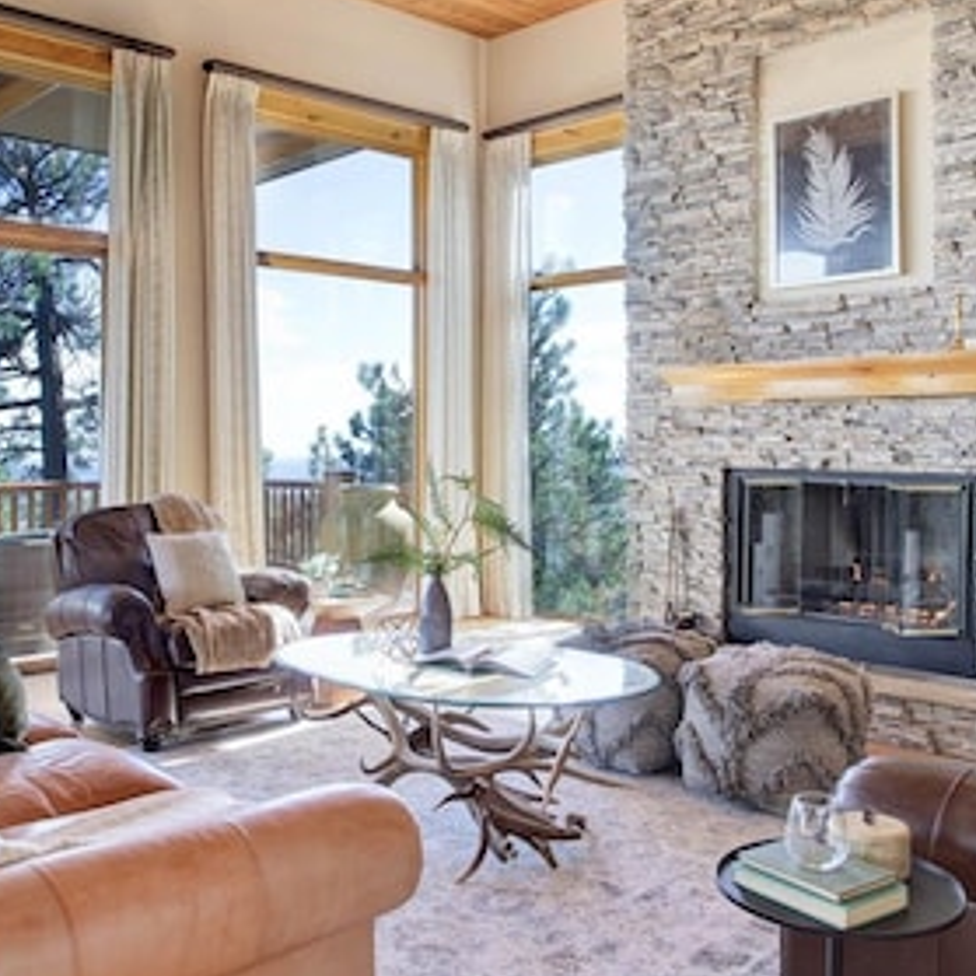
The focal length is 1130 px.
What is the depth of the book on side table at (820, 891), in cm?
166.0
